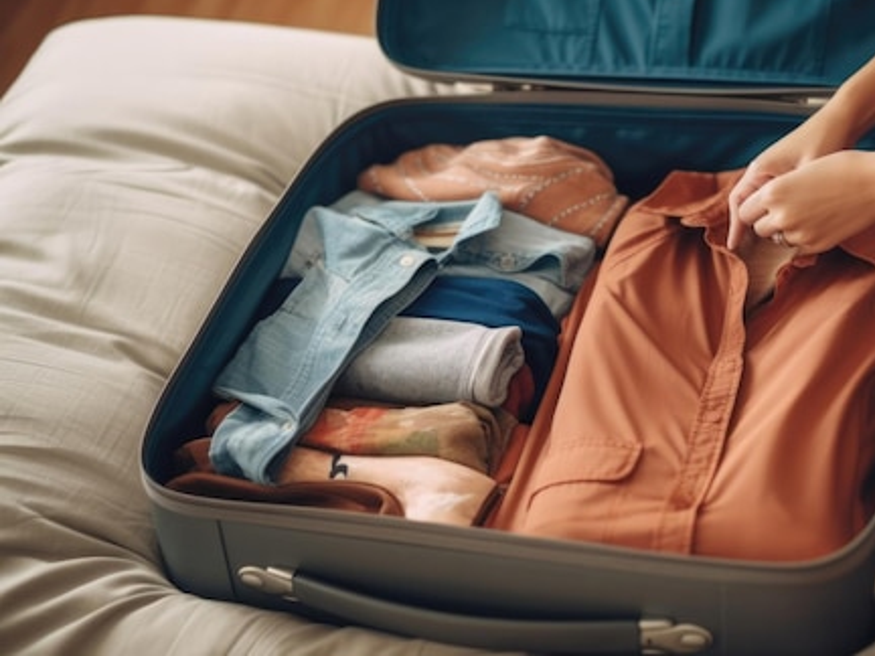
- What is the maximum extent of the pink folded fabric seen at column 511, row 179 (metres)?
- The length of the pink folded fabric seen at column 511, row 179 is about 0.24 metres.
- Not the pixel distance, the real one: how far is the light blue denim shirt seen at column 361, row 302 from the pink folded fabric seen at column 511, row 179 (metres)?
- The estimated distance from the pink folded fabric seen at column 511, row 179 to the light blue denim shirt seen at column 361, row 302 is 0.21 metres.
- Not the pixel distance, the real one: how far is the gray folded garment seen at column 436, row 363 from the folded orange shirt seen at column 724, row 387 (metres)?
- A straight line from the gray folded garment seen at column 436, row 363 to the folded orange shirt seen at column 724, row 387 would be 0.24 metres long.
